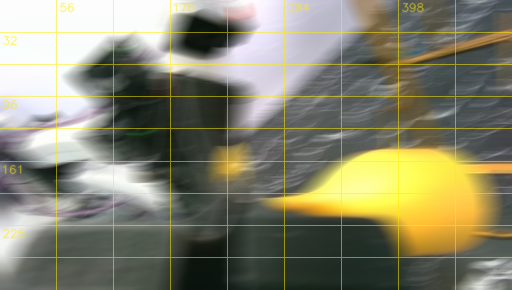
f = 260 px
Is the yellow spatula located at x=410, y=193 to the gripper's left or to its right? Right.
